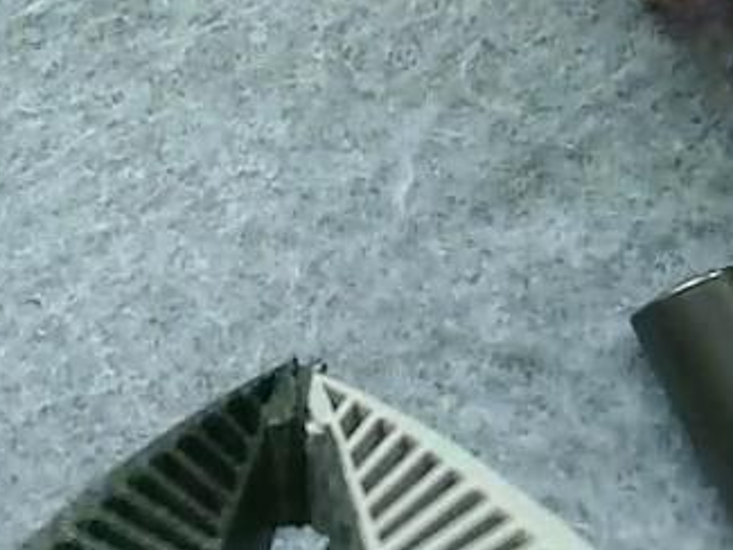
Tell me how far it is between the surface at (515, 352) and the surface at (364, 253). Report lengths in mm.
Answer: 30 millimeters
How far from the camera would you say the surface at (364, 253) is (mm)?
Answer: 169 millimeters
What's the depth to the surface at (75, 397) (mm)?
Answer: 173 millimeters
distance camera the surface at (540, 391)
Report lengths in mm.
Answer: 158 millimeters
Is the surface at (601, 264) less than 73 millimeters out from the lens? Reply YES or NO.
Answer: NO
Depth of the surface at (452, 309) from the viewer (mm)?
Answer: 164 millimeters
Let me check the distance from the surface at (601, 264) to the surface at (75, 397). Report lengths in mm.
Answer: 90 millimeters
